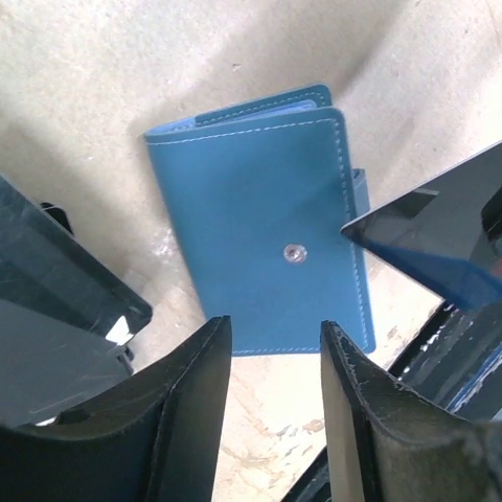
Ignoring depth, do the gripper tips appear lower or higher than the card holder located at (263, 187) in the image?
Lower

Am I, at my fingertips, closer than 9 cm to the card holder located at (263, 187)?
Yep

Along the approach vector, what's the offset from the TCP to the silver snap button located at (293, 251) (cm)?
3 cm

